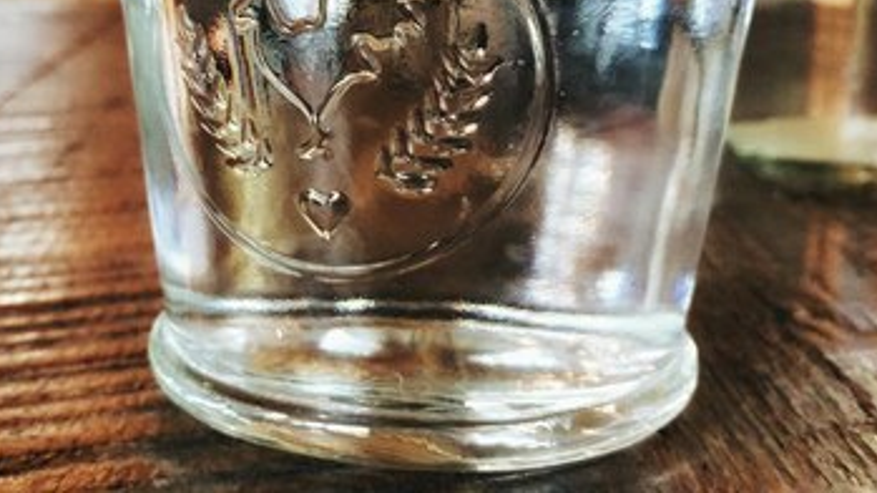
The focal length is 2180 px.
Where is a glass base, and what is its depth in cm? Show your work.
Location: (423, 388)
Edge pixels: (152, 368), (689, 398)
Size in pixels = √((689 - 152)² + (398 - 368)²) = 538 px
Physical size ≈ 5.5 cm
Distance from the camera = focal length × physical size / size in pixels = 2180 × 5.5 / 538 = 22.3 cm
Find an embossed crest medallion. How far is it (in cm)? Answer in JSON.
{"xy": [345, 61], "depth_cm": 22.2}
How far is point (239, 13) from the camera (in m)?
0.225
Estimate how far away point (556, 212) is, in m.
0.226
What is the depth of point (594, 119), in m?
0.225
